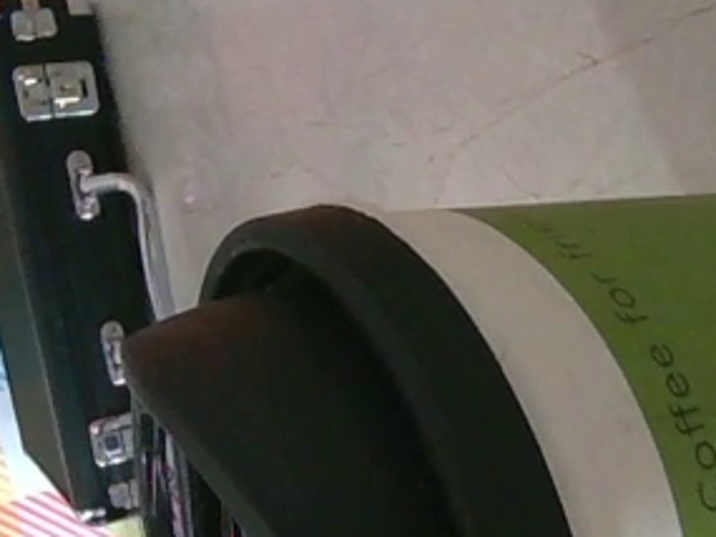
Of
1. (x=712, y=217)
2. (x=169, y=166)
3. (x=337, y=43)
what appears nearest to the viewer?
(x=712, y=217)

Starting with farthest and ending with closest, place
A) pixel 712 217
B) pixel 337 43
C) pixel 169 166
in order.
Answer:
pixel 169 166
pixel 337 43
pixel 712 217

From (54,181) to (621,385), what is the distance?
1.623 feet

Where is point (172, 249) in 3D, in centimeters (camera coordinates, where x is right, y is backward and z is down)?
(-9.8, -53.7, -0.9)

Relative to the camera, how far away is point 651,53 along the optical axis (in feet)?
0.71

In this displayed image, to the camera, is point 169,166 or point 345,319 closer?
point 345,319

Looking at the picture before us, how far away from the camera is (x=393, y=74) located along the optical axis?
0.31m

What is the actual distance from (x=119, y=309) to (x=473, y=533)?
0.51 metres

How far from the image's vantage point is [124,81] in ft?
1.80

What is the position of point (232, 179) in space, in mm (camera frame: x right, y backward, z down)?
(-54, -441, -38)

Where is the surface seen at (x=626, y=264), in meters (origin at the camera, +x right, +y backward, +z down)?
(0.030, -0.109, 0.000)

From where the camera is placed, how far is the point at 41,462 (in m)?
0.65

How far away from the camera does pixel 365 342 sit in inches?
3.75

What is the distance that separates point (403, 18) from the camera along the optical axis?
0.986 feet

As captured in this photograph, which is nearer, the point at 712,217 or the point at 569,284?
the point at 569,284

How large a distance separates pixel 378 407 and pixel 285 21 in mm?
296

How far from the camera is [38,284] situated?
1.810 feet

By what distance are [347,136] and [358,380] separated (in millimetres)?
256

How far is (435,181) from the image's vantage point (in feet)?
0.98

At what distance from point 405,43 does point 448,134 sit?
0.03 m

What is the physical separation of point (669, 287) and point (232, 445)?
5.2cm

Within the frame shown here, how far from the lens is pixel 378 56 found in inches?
12.49

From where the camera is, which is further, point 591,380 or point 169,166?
point 169,166
